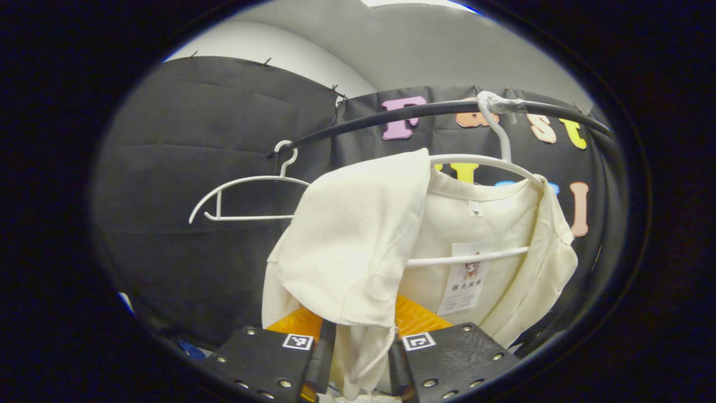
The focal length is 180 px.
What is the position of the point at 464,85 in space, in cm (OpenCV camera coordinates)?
(71.9, -90.5, 76.4)

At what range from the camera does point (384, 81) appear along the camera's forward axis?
7.552 ft

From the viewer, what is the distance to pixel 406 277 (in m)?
0.14

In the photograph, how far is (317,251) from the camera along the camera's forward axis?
0.303 ft

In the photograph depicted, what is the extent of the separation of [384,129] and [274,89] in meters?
0.76

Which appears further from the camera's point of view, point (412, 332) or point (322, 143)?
point (322, 143)

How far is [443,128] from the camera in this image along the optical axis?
2.818 feet

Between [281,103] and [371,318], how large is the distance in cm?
113.7

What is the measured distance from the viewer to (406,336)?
7.1 centimetres

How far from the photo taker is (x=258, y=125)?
0.72 m

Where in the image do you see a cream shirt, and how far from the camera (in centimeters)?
(358, 235), 9.0 centimeters

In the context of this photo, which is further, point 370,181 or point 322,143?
point 322,143

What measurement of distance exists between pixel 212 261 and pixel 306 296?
2.624 ft

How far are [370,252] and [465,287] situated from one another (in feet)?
0.46

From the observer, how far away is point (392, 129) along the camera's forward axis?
103.3cm

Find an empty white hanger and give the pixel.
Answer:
(246, 193)

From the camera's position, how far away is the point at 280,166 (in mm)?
443

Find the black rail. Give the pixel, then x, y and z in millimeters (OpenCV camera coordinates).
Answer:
(425, 109), at (91, -141, 192)

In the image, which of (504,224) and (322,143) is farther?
(322,143)

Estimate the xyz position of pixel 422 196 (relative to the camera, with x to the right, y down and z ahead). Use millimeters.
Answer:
(36, -5, 94)
